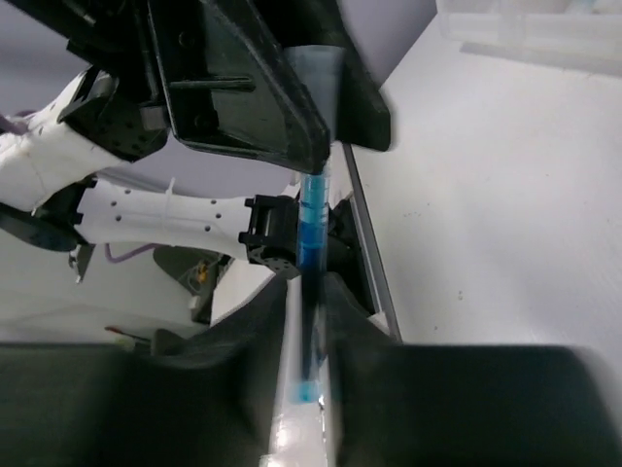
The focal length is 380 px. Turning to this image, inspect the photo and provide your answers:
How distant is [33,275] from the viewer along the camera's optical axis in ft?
4.723

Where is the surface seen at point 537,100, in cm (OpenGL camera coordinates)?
(19.8, 11.8, -34.3)

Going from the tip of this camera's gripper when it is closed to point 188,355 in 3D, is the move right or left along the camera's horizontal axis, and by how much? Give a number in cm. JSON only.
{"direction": "left", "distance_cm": 1.8}

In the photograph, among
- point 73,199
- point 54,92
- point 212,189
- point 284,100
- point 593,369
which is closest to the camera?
point 284,100

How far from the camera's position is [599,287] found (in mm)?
253

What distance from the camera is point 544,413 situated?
3.0cm

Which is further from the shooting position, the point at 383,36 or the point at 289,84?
the point at 383,36

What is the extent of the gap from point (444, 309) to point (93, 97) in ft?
1.087

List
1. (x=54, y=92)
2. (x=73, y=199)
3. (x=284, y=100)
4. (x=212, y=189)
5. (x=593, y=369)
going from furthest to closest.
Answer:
1. (x=212, y=189)
2. (x=54, y=92)
3. (x=73, y=199)
4. (x=593, y=369)
5. (x=284, y=100)

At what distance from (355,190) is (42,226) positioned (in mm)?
391

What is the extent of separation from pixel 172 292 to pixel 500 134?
60.83 inches

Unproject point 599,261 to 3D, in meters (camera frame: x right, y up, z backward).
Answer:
(0.192, -0.021, -0.258)

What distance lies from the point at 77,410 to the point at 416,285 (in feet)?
1.295

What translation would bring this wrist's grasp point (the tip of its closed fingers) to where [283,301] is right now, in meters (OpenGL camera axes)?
(-0.005, -0.003, 0.030)

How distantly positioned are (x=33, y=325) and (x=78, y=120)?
159.1cm

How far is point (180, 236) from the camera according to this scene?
1.449 ft

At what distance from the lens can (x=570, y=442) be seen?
0.029 meters

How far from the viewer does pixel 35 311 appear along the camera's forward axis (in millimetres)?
1449

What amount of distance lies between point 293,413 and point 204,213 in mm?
301

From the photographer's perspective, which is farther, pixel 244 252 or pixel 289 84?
pixel 244 252

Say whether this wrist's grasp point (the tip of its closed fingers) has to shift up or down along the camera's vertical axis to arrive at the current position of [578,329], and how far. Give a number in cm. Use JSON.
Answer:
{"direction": "down", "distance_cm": 4.8}

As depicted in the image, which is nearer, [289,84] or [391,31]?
[289,84]

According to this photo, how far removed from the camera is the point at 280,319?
109 millimetres

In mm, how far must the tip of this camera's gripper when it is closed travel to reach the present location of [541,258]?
230

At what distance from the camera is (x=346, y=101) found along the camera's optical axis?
4.96 inches

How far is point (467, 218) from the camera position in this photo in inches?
14.62

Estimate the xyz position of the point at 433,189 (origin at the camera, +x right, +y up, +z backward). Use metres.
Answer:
(0.128, 0.046, -0.426)
